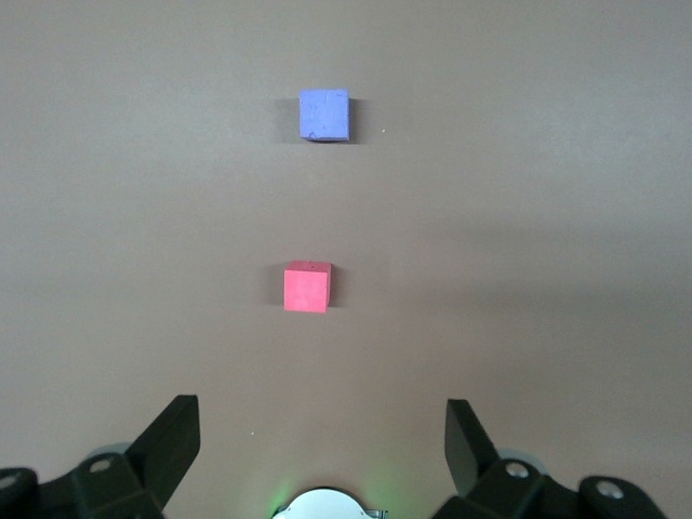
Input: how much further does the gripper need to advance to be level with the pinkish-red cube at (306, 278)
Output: approx. 0.415 meters
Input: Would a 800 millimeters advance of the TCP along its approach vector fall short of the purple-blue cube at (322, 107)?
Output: no
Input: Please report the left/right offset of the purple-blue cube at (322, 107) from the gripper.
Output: 0.024 meters to the left
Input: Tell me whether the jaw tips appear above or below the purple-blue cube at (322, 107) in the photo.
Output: below
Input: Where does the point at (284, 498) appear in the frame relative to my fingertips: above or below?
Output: below
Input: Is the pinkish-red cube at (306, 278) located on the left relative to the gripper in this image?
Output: yes
